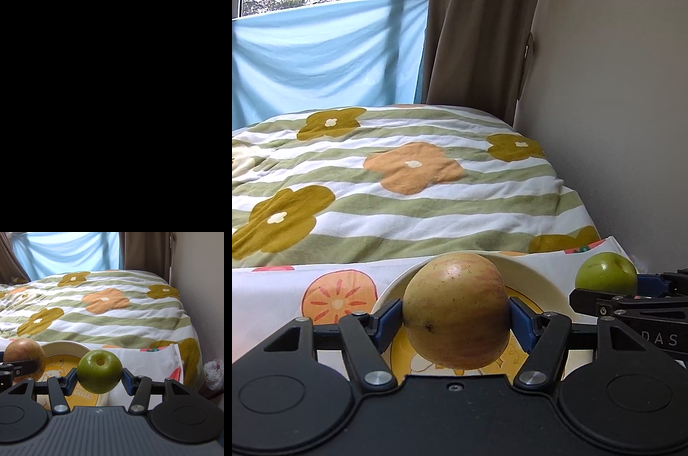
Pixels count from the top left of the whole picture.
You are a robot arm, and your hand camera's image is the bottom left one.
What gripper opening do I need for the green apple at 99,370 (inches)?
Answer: about 1.8in
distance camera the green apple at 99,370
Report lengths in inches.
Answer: about 4.5in
